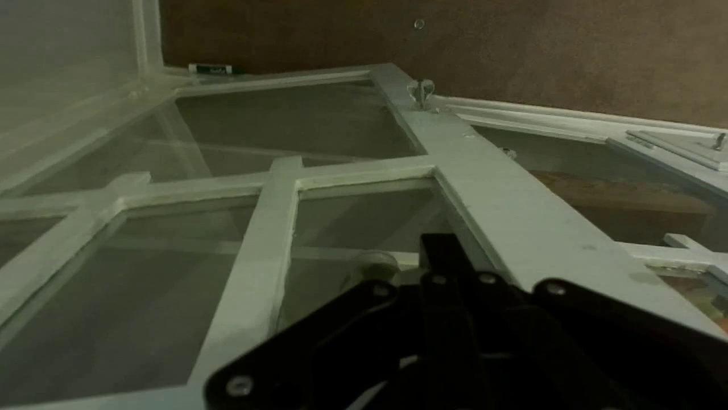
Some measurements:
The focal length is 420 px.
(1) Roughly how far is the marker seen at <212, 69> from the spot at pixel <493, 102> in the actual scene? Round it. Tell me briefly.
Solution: 67 centimeters or so.
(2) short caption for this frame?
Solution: Gripper facing white-framed glass panes
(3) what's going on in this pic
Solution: A black gripper is in front of white-framed glass panes with a metal latch or handle, below a brown surface with a dark marker-like object at its edge.
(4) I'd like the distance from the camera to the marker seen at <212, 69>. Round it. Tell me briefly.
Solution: The marker seen at <212, 69> sits about 94 centimeters away.
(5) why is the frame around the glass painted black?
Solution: It isn't black, the frame is white.
